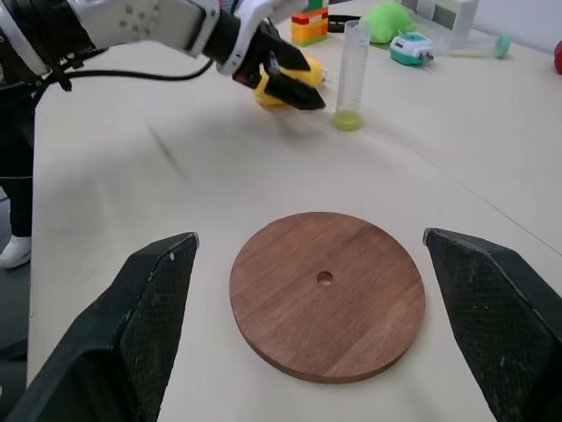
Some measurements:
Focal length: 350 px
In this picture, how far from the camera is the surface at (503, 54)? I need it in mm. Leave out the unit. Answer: 575
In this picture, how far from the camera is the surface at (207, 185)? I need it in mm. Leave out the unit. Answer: 351
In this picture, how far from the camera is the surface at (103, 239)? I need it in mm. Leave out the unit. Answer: 303
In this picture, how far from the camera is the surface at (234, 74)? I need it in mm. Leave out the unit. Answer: 385
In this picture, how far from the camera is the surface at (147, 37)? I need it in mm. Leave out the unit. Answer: 326
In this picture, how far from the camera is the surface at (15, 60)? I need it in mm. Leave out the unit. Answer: 282
